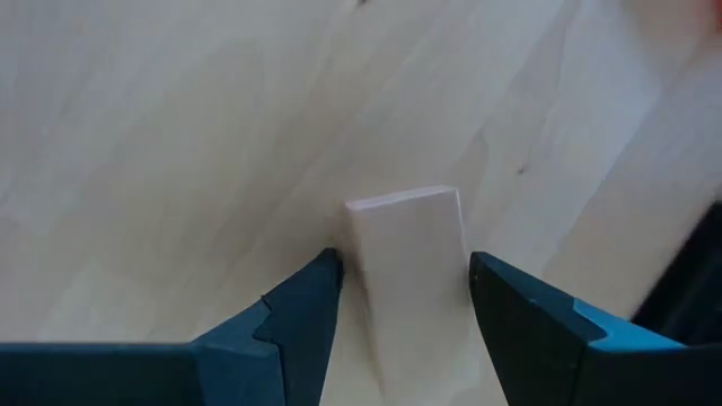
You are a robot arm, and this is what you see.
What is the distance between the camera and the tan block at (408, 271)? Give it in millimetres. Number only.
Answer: 102
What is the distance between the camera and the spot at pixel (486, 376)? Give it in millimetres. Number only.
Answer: 127
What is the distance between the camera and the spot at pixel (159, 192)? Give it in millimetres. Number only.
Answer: 100
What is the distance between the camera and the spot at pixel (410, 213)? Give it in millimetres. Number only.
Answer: 99
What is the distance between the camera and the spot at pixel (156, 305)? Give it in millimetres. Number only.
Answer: 105
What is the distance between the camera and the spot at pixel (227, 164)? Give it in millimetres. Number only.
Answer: 103
